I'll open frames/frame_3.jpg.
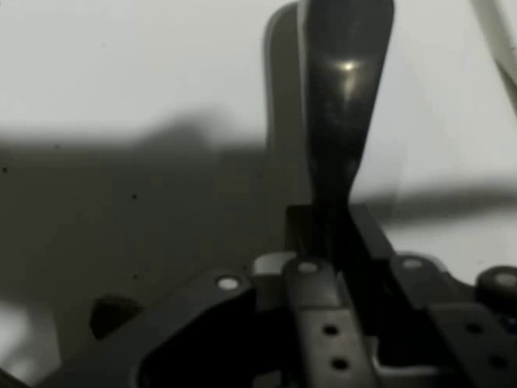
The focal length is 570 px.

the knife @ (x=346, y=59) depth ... 142 mm
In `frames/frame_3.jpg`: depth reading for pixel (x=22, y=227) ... 177 mm
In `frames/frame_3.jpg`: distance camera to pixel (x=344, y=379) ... 86 mm
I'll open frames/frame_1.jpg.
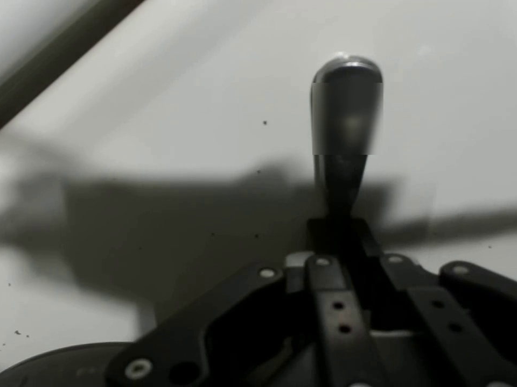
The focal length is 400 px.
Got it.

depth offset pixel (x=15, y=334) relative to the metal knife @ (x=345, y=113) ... 46 mm
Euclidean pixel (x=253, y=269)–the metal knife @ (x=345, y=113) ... 65 mm
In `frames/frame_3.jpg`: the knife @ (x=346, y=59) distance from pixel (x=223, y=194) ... 62 mm
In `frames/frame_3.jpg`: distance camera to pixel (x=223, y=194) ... 182 mm
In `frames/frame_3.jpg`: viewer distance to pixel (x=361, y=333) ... 99 mm
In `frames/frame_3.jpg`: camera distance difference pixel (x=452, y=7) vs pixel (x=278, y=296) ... 42 mm
